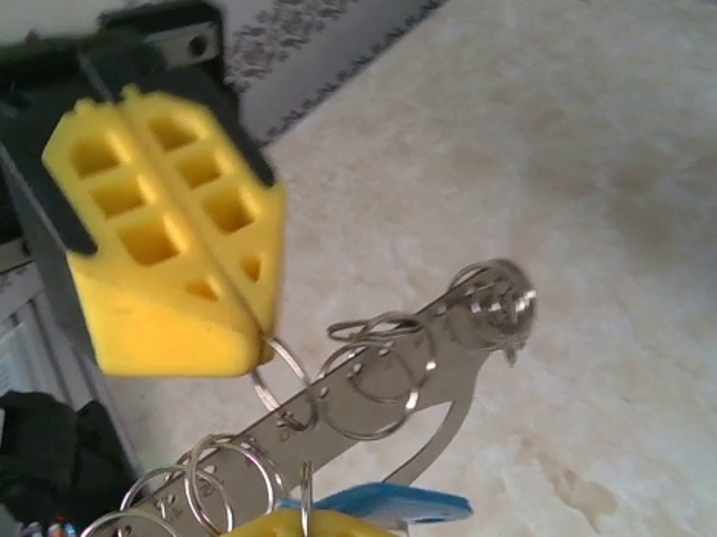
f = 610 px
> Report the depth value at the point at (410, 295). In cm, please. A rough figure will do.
about 55 centimeters
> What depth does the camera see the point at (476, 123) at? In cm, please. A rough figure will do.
about 64 centimeters
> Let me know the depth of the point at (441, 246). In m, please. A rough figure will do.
about 0.57 meters
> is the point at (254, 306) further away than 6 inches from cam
no
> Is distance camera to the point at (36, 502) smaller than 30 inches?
yes
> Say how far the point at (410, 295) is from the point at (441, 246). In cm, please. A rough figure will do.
about 6 centimeters
